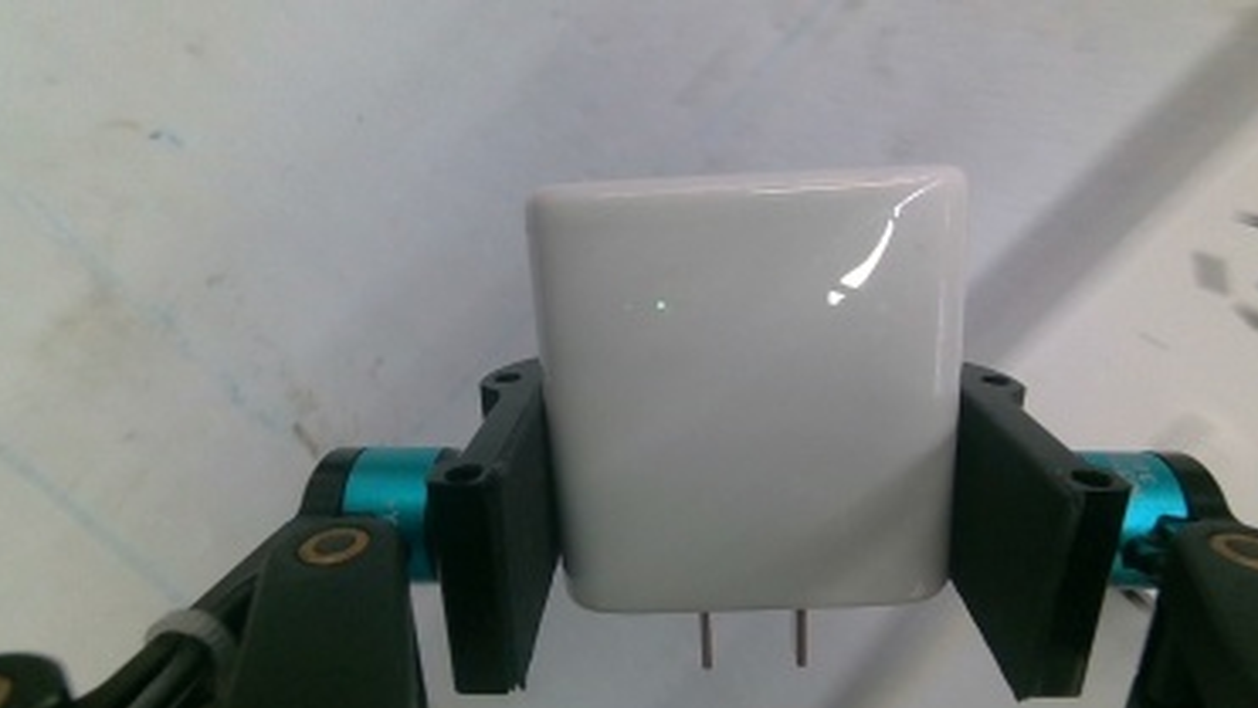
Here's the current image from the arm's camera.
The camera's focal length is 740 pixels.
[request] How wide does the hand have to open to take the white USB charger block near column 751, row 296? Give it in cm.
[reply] 5.1 cm
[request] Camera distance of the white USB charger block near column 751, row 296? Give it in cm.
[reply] 8.6 cm
